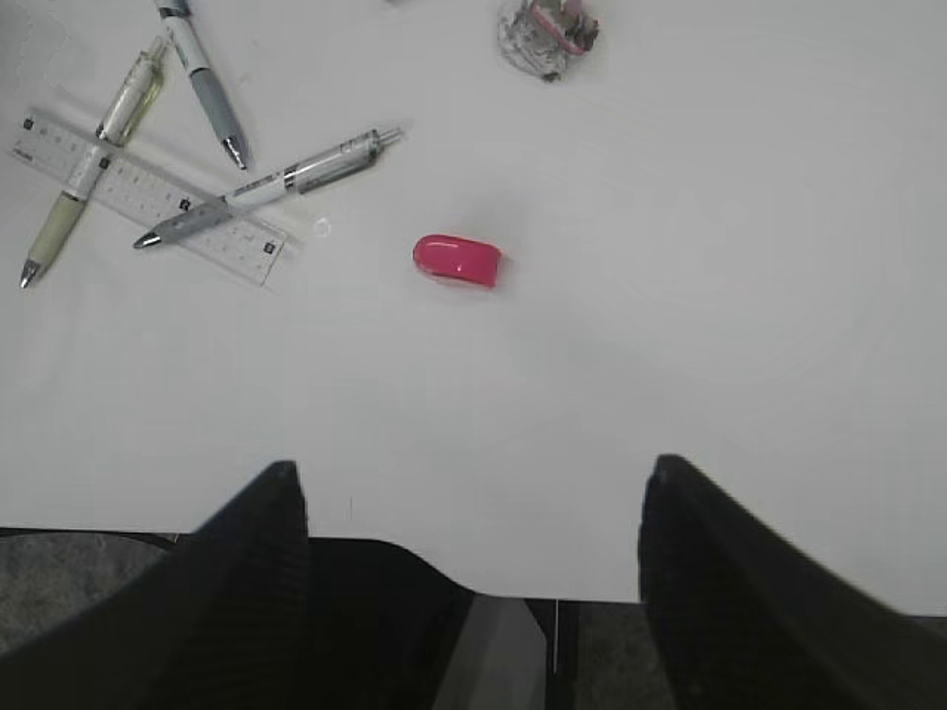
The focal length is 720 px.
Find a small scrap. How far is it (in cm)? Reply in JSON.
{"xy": [543, 33], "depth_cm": 33.0}
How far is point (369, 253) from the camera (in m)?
0.366
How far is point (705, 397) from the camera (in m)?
0.338
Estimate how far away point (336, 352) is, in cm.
36.6
